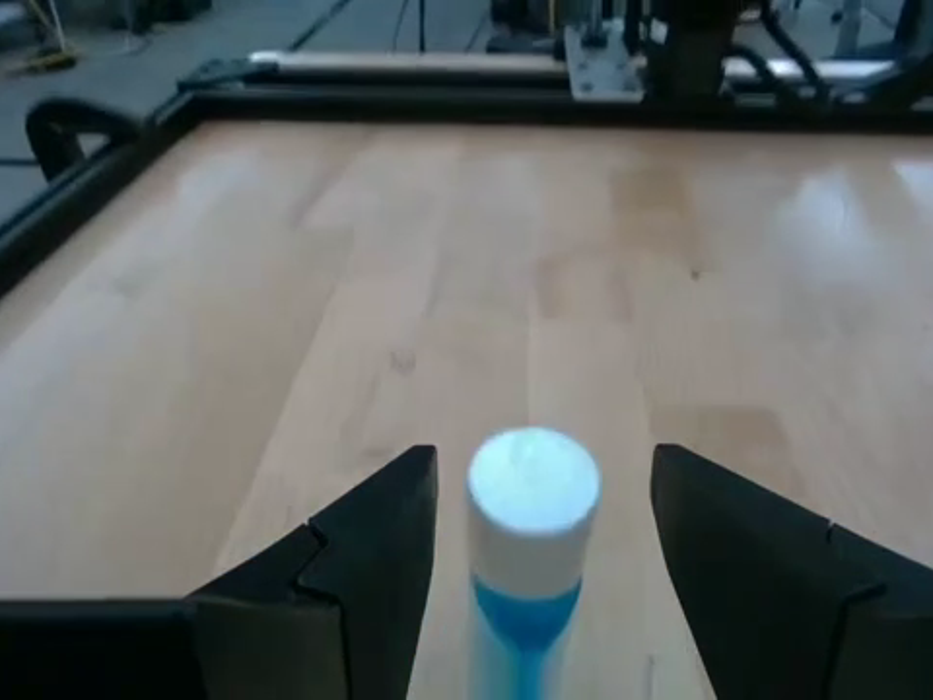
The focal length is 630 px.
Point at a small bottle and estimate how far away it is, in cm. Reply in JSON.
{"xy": [531, 483], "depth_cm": 10.6}
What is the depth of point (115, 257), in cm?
33.1
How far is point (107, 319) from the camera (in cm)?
29.1
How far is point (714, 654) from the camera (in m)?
0.083
